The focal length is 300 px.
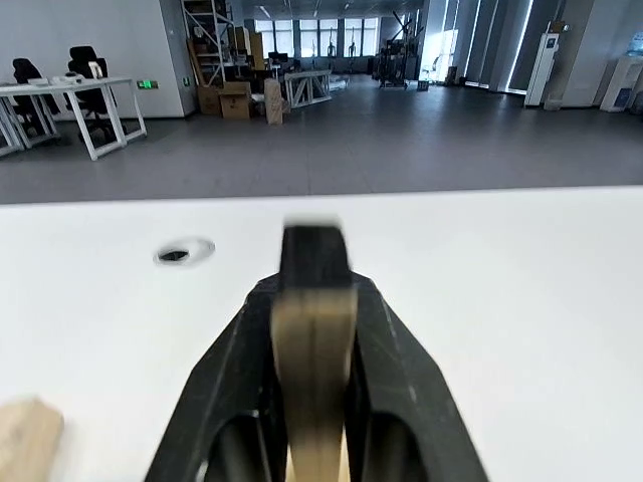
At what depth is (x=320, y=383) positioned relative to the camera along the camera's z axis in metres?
0.061

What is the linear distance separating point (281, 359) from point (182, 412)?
19mm

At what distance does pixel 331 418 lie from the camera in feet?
0.217

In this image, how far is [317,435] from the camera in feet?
0.226

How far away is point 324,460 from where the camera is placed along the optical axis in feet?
0.247

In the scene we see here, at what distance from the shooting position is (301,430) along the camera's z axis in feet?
0.222

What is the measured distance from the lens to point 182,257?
0.972 feet

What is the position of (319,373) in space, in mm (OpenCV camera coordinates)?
(0, 22, 60)

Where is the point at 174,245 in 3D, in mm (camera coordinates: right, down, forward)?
(-149, -15, 316)

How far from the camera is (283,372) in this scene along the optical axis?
0.194 ft

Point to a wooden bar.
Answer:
(312, 351)

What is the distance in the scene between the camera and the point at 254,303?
7.5 centimetres
